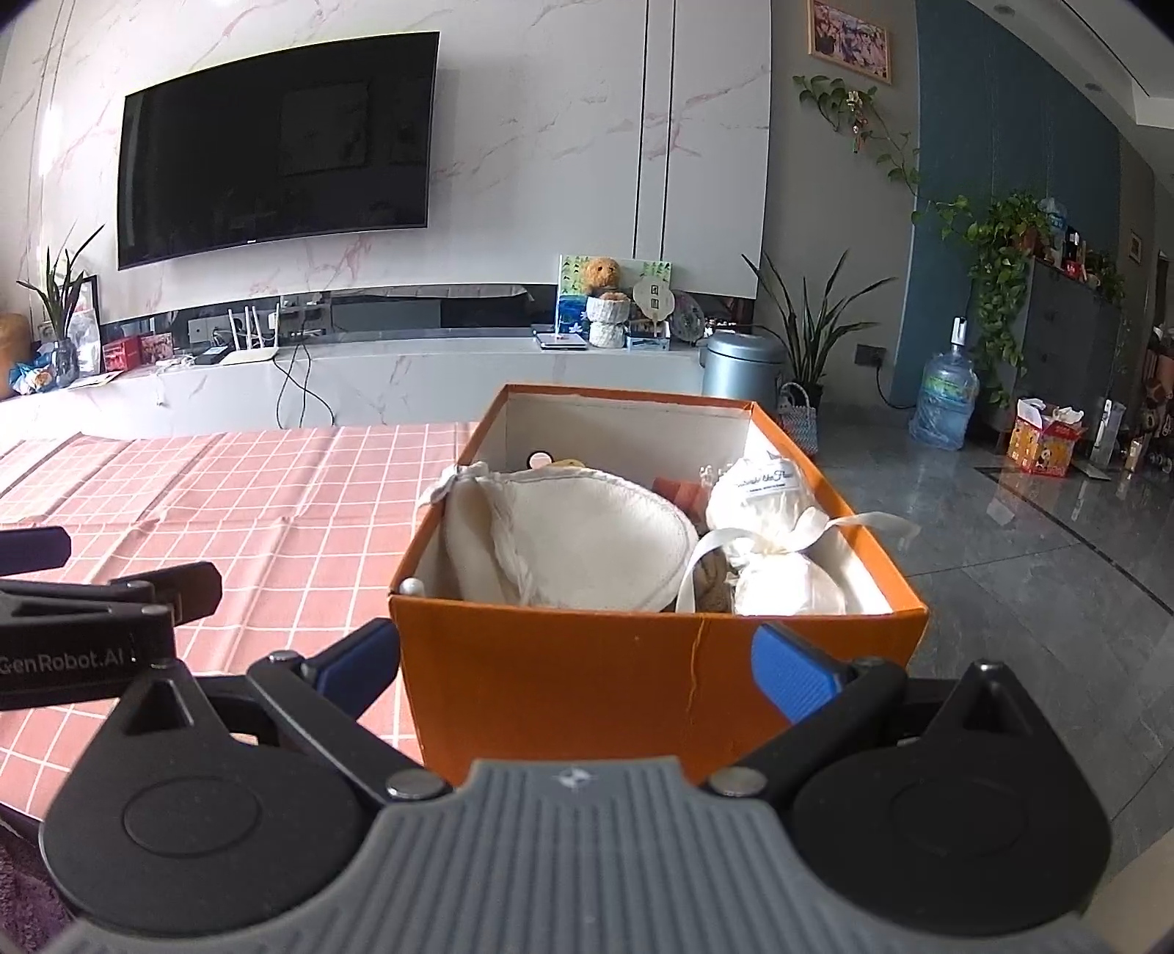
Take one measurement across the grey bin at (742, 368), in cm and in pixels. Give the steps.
Actual size ≈ 24.4 cm
Opposite edges: (702, 360), (782, 376)
Size in the image = √((782 − 702)² + (376 − 360)²) = 82 px
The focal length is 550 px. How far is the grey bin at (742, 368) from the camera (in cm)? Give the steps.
Depth = focal length × actual size ÷ size in the image = 550 × 24.4 ÷ 82 = 163.7 cm
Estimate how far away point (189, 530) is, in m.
0.418
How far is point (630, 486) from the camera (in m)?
0.348
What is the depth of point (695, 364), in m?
1.725
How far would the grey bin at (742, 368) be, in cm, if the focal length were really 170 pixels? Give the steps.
Depth = focal length × actual size ÷ size in the image = 170 × 24.4 ÷ 82 = 50.6 cm
